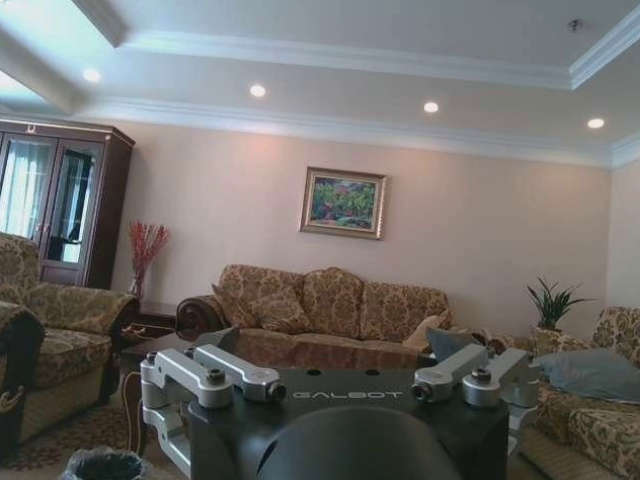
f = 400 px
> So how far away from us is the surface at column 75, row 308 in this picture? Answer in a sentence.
Relative to the camera, the surface at column 75, row 308 sits at a depth of 232 centimetres.
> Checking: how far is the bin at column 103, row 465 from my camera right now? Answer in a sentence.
The depth at the bin at column 103, row 465 is 122 centimetres.
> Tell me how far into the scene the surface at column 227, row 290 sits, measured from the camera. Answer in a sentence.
Along the camera's viewing axis, the surface at column 227, row 290 is 345 centimetres out.
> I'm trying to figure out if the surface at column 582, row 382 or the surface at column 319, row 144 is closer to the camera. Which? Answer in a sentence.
Out of the surface at column 582, row 382 and the surface at column 319, row 144, closest to the camera is the surface at column 582, row 382.
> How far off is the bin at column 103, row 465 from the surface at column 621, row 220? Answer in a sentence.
The direct distance between the surface at column 621, row 220 and the bin at column 103, row 465 works out to 431 centimetres.
